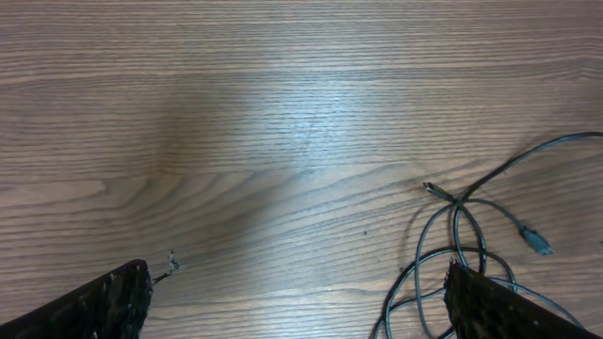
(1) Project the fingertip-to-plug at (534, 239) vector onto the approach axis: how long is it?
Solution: 0.191 m.
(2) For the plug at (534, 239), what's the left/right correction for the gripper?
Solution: Right by 0.251 m.
